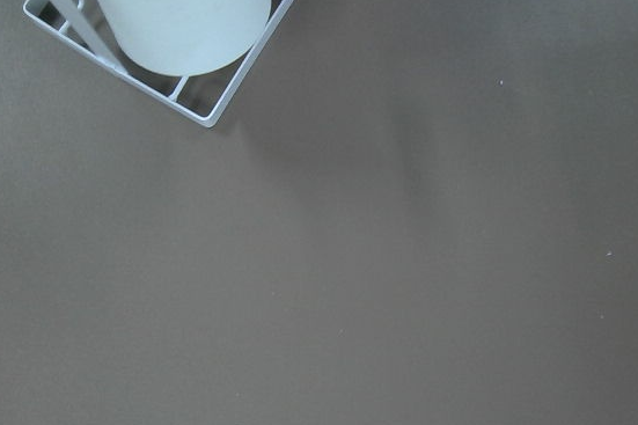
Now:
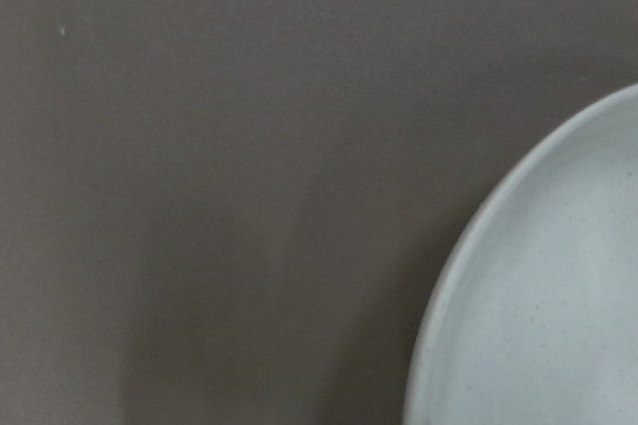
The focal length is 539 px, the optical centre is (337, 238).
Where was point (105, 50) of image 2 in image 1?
[610, 321]
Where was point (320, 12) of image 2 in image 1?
out of view
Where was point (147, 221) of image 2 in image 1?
[629, 385]
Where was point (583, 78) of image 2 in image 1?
out of view
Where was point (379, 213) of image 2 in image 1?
out of view
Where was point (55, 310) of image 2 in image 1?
[600, 421]
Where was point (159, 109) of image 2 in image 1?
[629, 341]
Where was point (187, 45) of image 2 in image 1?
[637, 316]
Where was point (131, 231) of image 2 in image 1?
[623, 389]
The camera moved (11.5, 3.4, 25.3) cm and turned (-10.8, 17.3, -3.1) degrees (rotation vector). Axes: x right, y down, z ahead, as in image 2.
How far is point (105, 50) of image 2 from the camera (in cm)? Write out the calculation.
Same point in image 1: (610, 321)
Lens distortion: small
With the camera's turn undone = (610, 321) rotated by (10.8, -17.3, 3.1) degrees = (424, 224)
Parallax in x = 424 - 105 = 319 px
Pixels from centre = 424 - 337 = 87 px
Depth = (focal length × move right - pixels from centre × move ahead) / parallax = (539 × 11.5 - 87 × 25.3) / 319 = (6198.5 - 2201.1) / 319 = 3997.4 / 319 = 12.5 cm
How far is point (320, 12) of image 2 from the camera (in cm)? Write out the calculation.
Same point in image 1: out of view, so can't triangulate
Depth by eye ≈ 14.2 cm
